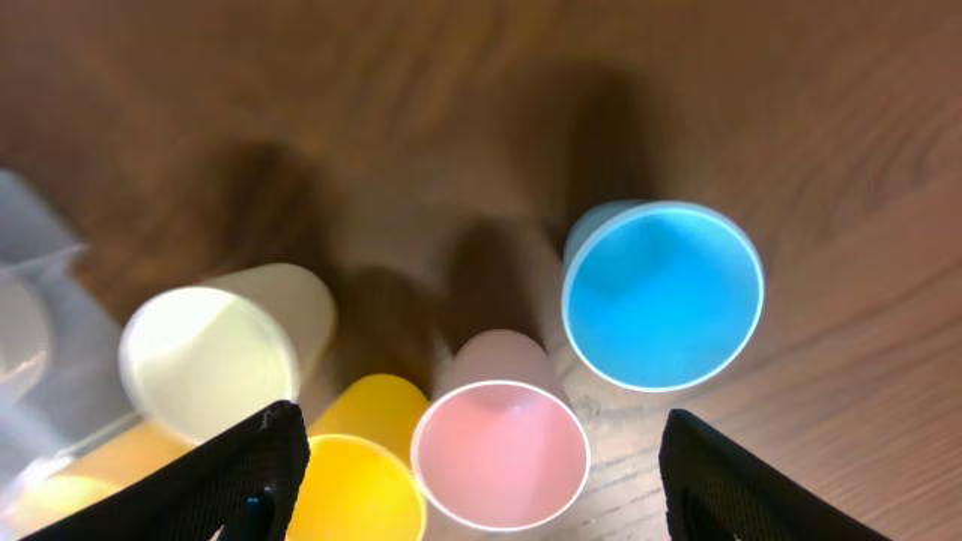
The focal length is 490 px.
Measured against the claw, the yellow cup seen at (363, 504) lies left.
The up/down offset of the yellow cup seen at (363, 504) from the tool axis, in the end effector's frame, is sixteen centimetres down.
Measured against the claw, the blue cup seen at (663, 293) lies right.
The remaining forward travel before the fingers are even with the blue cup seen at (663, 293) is fifteen centimetres.
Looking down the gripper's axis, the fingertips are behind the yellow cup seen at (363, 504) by twelve centimetres.
